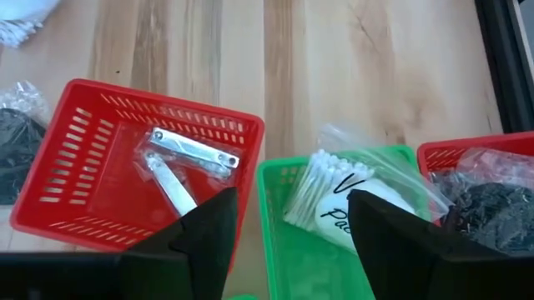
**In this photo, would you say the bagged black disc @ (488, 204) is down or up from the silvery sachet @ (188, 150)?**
down

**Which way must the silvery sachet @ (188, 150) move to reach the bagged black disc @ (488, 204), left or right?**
right

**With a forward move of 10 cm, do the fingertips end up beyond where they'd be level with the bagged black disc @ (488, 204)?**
yep

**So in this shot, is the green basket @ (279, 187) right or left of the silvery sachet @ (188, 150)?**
right

